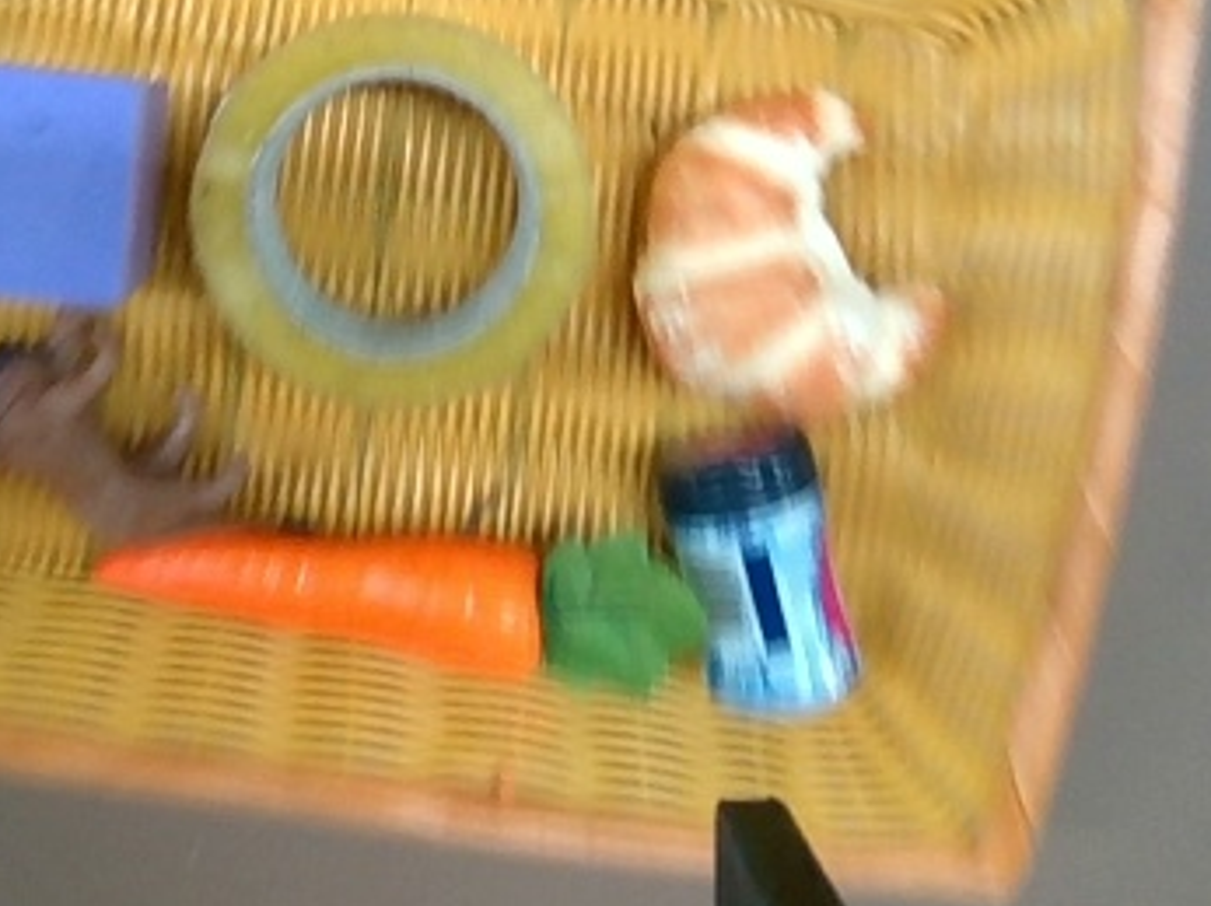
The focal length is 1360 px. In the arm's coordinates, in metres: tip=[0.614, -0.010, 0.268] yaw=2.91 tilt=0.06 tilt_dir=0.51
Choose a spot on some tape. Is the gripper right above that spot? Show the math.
Tape: pixel (383, 362)
Spot straight below the gripper: (402, 412)
Gap right in the image ≈ -0.005 m
Gap up in the image ≈ 0.015 m
Image right, in the arm's axes = (cos(yaw), sin(yaw)) = (cos(2.91), sin(2.91)) = (-0.973, 0.230)
Image up, in the arm's axes = (-sin(yaw), cos(yaw)) = (-0.230, -0.973)
Move = gap right × image right + gap up × image up = -0.005 × (-0.973, 0.230) + 0.015 × (-0.230, -0.973) = (0.001, -0.016) m
Goal = tip + move = (0.614, -0.010) + (0.001, -0.016) = (0.615, -0.026) m
Length of the move = √(0.001² + (-0.016)²) = 0.016 m
Lined up (within 0.02 m)? 0.016 < 0.02, so yes
